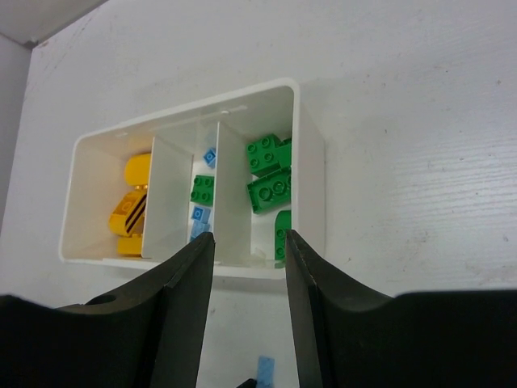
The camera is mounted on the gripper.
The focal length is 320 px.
The distance separating the blue brick at 266,364 from the fingertips is 20.0 cm.
Of the light blue lego at 199,213 and the green lego brick at 270,191, the fingers are closer to the green lego brick.
